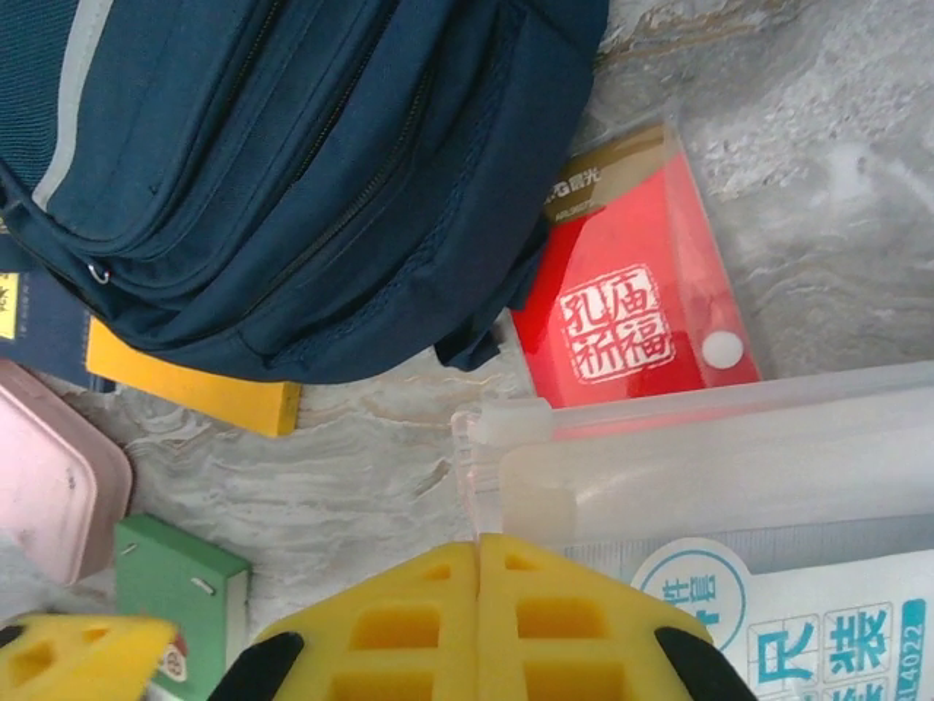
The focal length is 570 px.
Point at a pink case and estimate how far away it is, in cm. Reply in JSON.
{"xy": [51, 488], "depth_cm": 33.1}
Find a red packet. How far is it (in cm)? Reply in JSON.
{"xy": [642, 314], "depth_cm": 20.0}
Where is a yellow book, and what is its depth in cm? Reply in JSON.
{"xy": [190, 387], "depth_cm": 29.5}
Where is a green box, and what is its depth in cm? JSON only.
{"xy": [175, 584], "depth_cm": 30.9}
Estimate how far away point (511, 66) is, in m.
0.167
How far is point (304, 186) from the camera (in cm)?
18.1
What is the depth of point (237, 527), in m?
0.310
